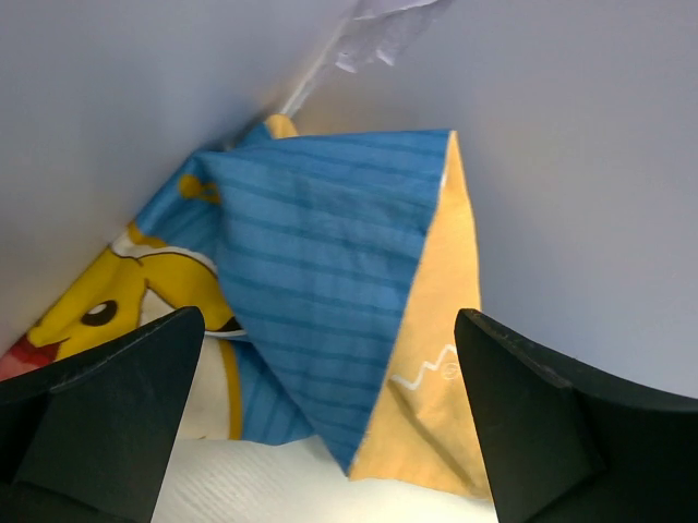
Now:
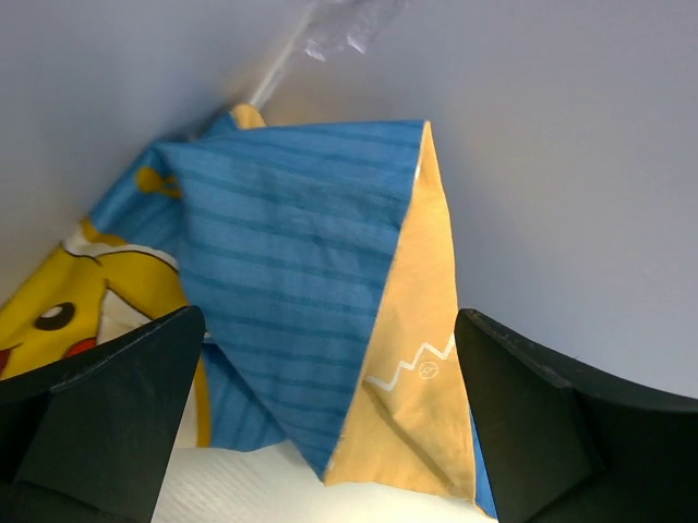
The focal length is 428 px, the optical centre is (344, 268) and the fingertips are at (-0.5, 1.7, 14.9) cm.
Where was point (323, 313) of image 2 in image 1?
[352, 313]
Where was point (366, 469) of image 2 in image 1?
[389, 465]
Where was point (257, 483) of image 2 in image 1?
[284, 476]
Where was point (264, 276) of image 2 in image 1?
[297, 277]
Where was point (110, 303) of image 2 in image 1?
[149, 301]
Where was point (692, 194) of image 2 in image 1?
out of view
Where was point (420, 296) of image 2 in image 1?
[444, 299]
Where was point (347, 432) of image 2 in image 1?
[372, 428]
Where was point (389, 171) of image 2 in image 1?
[417, 179]
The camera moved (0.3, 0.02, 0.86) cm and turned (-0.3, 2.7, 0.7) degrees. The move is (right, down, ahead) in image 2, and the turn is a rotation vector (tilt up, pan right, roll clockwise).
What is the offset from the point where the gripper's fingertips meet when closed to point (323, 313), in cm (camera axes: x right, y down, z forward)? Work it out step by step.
Match in image 1: (352, 313)
Lens distortion: small
With the camera's turn undone = (352, 313) rotated by (0.3, -2.7, -0.7) degrees = (332, 311)
Shift in x = 332 - 323 = 9 px, too small to triangulate
Depth ≈ 16.1 cm
Right of the camera = (x - centre x) · depth / focal length = (323 - 344) · 16.1 / 428 = -0.8 cm
Down from the camera = (y - centre y) · depth / focal length = (313 - 268) · 16.1 / 428 = 1.7 cm
From the fingertips = (right, down, depth) - fingertips = (-0.8, 1.7, 16.1) - (-0.5, 1.7, 14.9) = (-0.3, 0.0, 1.2) cm
Between the fingers? maybe
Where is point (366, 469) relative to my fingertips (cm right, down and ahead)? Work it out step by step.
Match in image 1: (389, 465)
Lens distortion: small
With the camera's turn undone = (389, 465) rotated by (0.3, -2.7, -0.7) degrees = (371, 461)
Shift in y = 461 - 469 = -8 px, too small to triangulate
Depth ≈ 22.8 cm
Right of the camera = (x - centre x) · depth / focal length = (366 - 344) · 22.8 / 428 = 1.2 cm
Down from the camera = (y - centre y) · depth / focal length = (469 - 268) · 22.8 / 428 = 10.7 cm
From the fingertips = (right, down, depth) - fingertips = (1.2, 10.7, 22.8) - (-0.5, 1.7, 14.9) = (1.7, 9.0, 7.9) cm
Between the fingers? no
